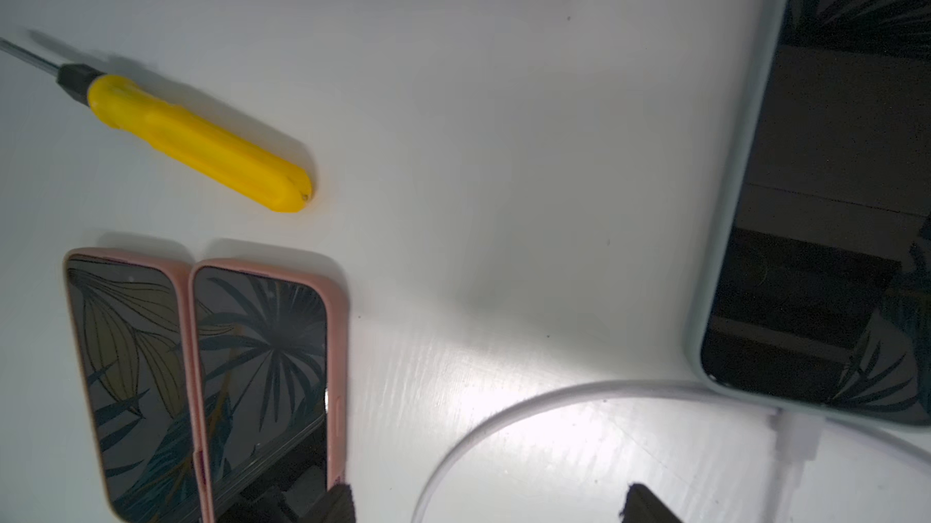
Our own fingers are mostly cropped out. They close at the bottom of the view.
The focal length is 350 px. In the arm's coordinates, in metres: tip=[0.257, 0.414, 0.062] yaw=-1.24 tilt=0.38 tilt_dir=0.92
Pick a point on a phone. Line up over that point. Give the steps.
Phone: at (834, 224)
Going straight down, the gripper lands at: (514, 419)
Gap right in the image ≈ 0.091 m
Gap up in the image ≈ 0.070 m
Image right, in the arm's axes = (cos(yaw), sin(yaw)) = (cos(-1.24), sin(-1.24)) = (0.325, -0.946)
Image up, in the arm's axes = (-sin(yaw), cos(yaw)) = (0.946, 0.325)
Move = gap right × image right + gap up × image up = 0.091 × (0.325, -0.946) + 0.070 × (0.946, 0.325) = (0.096, -0.063) m
Goal = tip + move = (0.257, 0.414) + (0.096, -0.063) = (0.353, 0.351) m
Distance to move = √(0.096² + (-0.063)²) = 0.115 m
Lined up before moving (within 0.02 m)? 0.115 ≥ 0.02, so no
